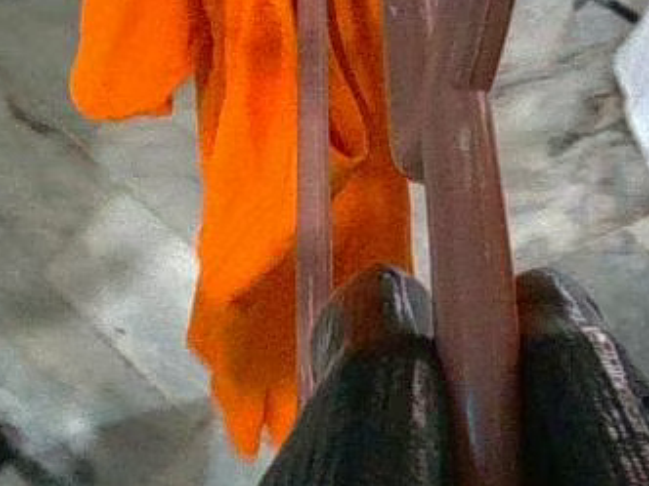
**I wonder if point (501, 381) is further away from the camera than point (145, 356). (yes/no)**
no

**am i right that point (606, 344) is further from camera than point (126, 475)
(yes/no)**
no

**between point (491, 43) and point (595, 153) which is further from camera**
point (595, 153)

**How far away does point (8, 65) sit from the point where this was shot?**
111.3 cm

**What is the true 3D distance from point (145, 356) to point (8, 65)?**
47.0 cm

